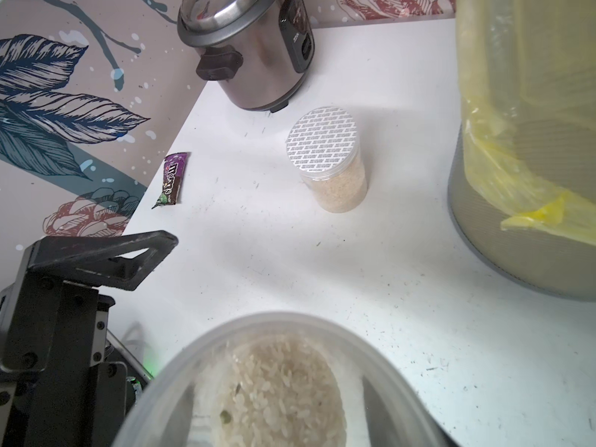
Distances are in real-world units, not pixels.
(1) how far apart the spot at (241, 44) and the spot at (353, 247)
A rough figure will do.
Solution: Somewhere around 323 mm.
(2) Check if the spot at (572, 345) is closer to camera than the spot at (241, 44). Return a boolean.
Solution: True
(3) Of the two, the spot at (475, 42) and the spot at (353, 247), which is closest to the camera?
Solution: The nearer one is the spot at (475, 42).
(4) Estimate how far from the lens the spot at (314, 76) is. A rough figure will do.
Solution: Depth: 498 mm.
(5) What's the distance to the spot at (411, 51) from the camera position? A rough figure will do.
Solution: 443 mm, roughly.
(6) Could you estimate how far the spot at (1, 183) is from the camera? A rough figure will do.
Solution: Depth: 400 mm.
